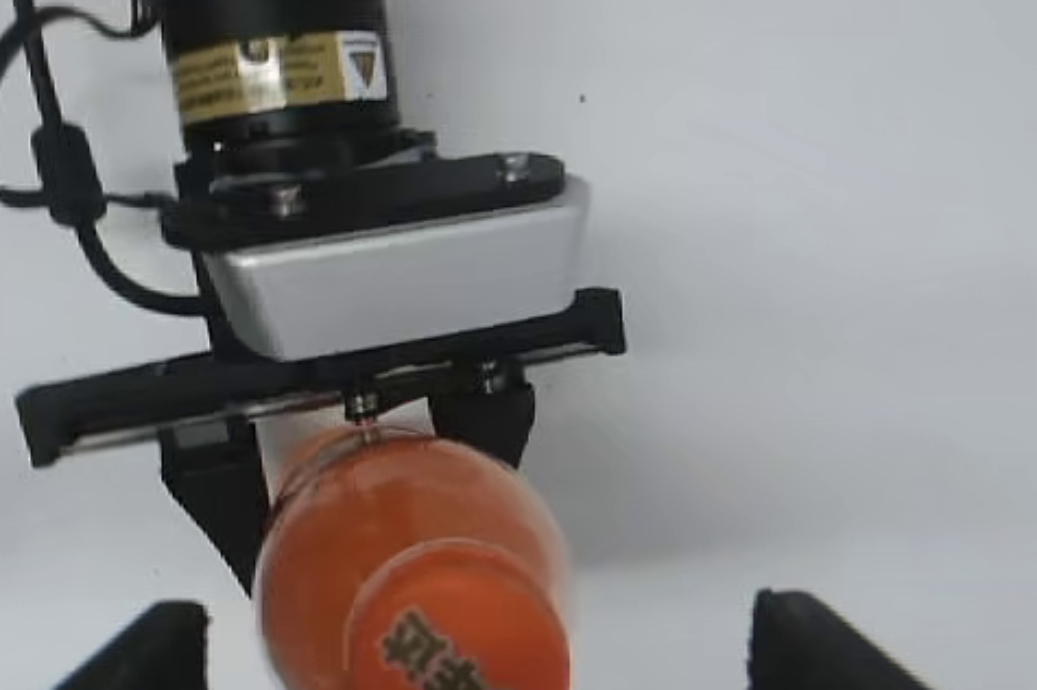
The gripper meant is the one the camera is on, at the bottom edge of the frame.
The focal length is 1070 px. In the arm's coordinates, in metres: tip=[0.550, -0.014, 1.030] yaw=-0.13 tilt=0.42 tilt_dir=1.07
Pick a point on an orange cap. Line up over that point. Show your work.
Orange cap: pixel (455, 667)
Spot straight below the gripper: (455, 638)
Gap right in the picture ≈ -0.001 m
Gap up in the picture ≈ -0.003 m
Picture right, in the arm's axes = (cos(yaw), sin(yaw)) = (cos(-0.13), sin(-0.13)) = (0.992, -0.130)
Picture up, in the arm's axes = (-sin(yaw), cos(yaw)) = (0.130, 0.992)
Move = gap right × picture right + gap up × picture up = -0.001 × (0.992, -0.130) + (-0.003) × (0.130, 0.992) = (-0.001, -0.003) m
New position = tip + move = (0.550, -0.014) + (-0.001, -0.003) = (0.549, -0.017) m
Length of the move = √((-0.001)² + (-0.003)²) = 0.003 m
Lined up to begin with (within 0.02 m)? 0.003 < 0.02, so yes
